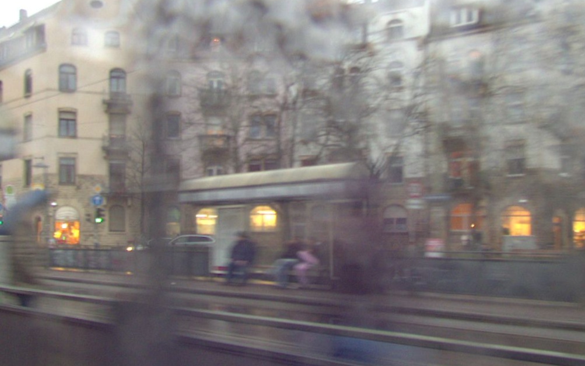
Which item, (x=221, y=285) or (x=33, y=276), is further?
(x=221, y=285)

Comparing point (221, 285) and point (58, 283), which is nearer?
point (58, 283)

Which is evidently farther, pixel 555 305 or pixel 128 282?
pixel 128 282

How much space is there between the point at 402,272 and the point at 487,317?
7.86 m

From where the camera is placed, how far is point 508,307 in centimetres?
1061

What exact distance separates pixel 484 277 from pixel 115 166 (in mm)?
37431

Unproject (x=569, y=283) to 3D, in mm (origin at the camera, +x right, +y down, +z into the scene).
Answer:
(5023, 1786, 10762)

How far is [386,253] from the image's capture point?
253 cm

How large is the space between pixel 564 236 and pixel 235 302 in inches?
1315

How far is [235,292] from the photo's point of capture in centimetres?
1368

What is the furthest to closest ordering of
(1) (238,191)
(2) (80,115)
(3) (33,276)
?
(2) (80,115)
(1) (238,191)
(3) (33,276)

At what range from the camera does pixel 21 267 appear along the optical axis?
17.8 feet

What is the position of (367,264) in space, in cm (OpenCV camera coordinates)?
(31, 34, 246)

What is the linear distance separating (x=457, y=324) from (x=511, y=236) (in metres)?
33.4

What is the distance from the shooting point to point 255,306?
1222 centimetres

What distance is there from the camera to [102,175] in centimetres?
4392

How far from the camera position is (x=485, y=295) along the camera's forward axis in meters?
11.6

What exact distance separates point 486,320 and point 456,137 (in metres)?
20.8

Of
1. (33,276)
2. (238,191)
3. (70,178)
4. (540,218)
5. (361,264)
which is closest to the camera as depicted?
(361,264)

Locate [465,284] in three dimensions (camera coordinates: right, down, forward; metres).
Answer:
(3.51, 2.02, 11.91)

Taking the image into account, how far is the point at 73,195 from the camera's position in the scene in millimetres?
43025

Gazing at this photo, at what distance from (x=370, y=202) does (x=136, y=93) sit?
1340mm

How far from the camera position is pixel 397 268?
8.30 ft
